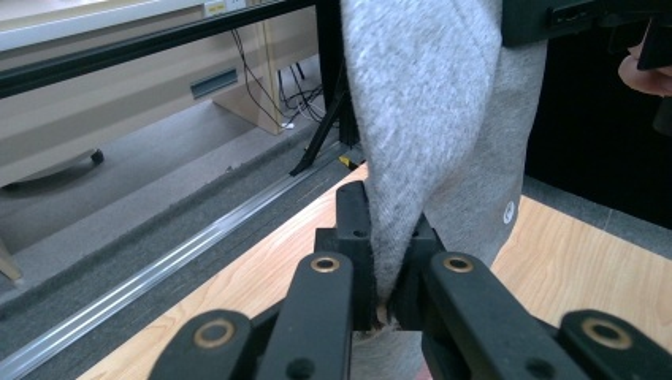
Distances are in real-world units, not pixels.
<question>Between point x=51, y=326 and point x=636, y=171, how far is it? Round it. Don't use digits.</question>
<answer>one hundred ninety-six centimetres</answer>
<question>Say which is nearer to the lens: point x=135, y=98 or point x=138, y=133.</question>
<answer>point x=135, y=98</answer>
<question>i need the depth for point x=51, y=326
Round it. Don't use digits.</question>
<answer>one hundred two centimetres</answer>
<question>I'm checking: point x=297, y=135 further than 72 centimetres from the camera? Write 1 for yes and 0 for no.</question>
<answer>1</answer>
